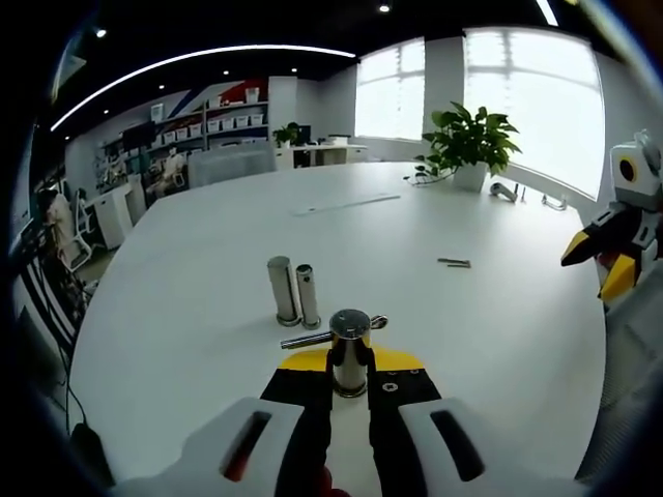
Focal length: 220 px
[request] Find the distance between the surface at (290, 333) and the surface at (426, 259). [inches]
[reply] 8.3
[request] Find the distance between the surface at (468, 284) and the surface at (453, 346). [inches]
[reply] 4.3
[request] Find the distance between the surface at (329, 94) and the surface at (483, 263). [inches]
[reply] 217.4
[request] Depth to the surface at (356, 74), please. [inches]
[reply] 131.2
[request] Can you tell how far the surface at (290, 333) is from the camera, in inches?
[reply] 7.3
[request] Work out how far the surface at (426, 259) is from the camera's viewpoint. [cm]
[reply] 30.0
